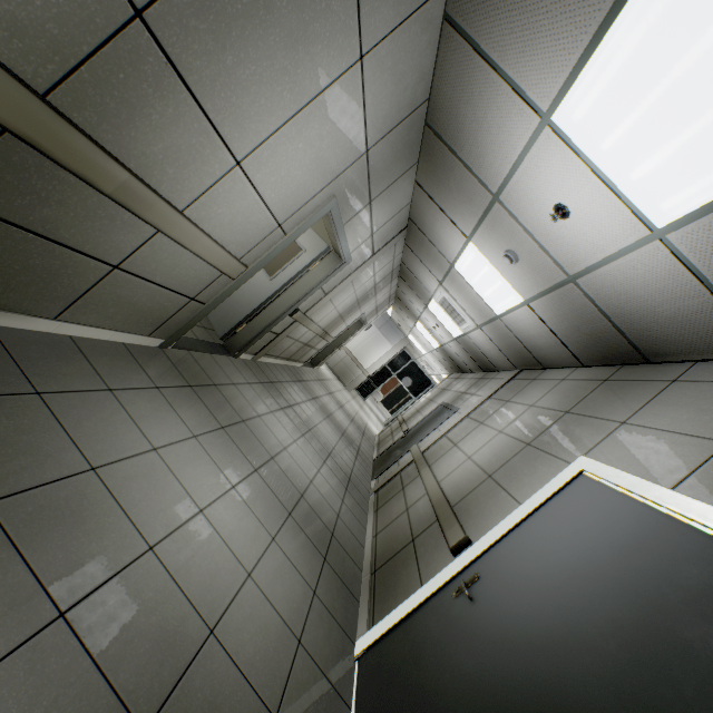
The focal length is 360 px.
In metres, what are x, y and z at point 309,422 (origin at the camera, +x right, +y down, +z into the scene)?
(-0.80, 1.12, 6.04)

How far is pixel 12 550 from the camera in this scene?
1293 millimetres

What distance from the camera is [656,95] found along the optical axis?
1.69 metres

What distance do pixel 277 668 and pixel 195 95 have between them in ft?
9.65

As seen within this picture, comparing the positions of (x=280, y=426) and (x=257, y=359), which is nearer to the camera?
(x=280, y=426)

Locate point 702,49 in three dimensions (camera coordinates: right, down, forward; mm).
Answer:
(1411, -1252, 1454)

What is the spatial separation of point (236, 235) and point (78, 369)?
1.43 metres

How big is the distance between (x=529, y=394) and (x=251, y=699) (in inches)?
166

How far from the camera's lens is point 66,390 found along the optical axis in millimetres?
2041

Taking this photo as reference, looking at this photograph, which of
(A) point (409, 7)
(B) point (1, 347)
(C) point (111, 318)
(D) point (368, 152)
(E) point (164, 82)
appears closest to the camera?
(E) point (164, 82)

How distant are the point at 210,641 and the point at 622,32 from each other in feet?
11.2

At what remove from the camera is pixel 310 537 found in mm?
3236

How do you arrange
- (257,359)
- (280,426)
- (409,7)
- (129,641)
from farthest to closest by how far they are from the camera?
(257,359) > (280,426) > (409,7) > (129,641)

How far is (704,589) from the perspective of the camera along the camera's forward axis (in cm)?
136

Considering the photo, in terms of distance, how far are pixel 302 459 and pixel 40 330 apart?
9.86ft

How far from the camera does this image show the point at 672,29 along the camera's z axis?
4.88 ft

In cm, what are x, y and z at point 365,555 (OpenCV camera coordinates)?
(11, 221, 396)

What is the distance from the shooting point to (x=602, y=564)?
69.4 inches

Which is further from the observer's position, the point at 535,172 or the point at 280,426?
the point at 280,426

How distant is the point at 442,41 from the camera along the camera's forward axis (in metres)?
2.52

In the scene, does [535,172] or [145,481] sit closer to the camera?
[145,481]

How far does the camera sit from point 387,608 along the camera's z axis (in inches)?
110

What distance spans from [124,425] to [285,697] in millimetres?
1762
